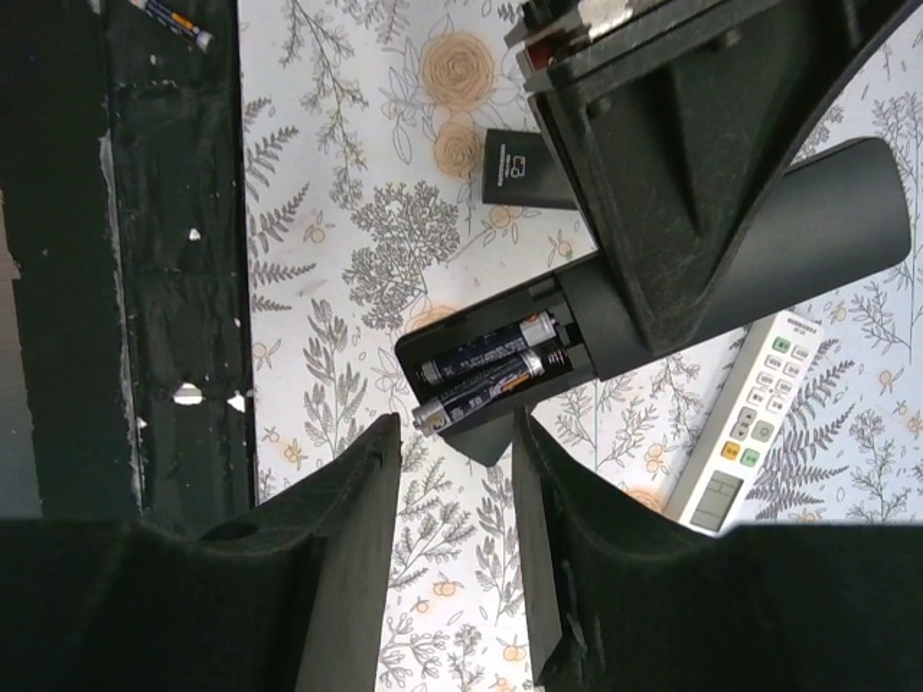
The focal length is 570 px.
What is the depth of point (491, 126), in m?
0.310
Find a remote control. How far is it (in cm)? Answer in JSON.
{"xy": [783, 342], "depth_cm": 33.1}
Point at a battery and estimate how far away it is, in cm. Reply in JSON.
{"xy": [511, 339], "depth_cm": 16.9}
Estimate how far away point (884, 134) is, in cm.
33.3
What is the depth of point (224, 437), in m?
0.331
